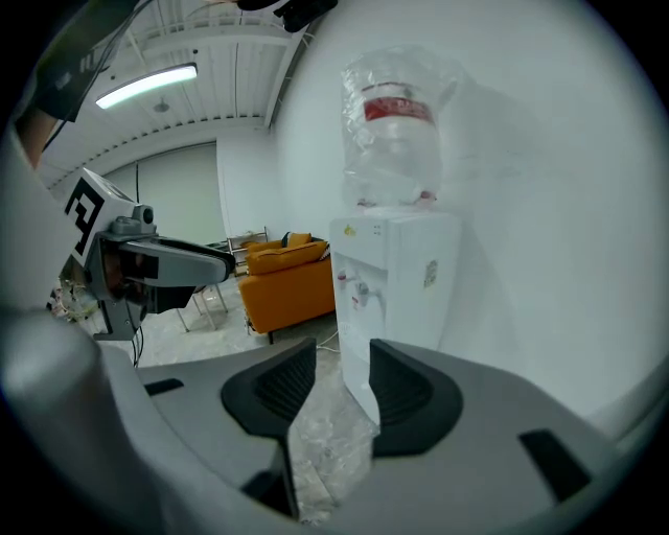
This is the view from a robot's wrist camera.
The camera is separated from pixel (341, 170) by 879 mm.
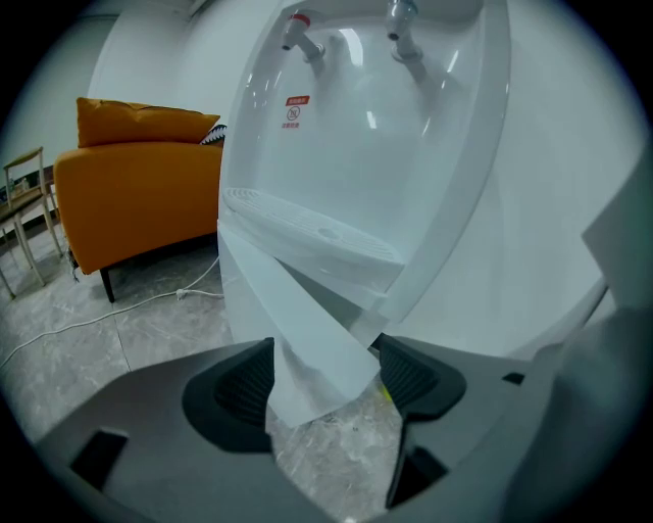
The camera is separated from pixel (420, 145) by 102 mm.
